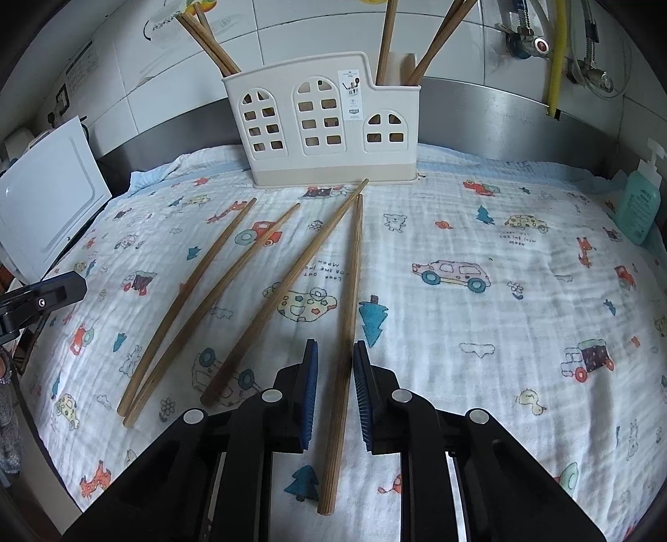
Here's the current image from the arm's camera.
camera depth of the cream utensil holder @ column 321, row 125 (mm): 212
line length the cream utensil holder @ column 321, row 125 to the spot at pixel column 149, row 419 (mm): 276
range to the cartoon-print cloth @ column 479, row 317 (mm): 137
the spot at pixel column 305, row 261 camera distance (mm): 181
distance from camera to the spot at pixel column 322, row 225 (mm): 212
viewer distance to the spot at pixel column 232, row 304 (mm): 166
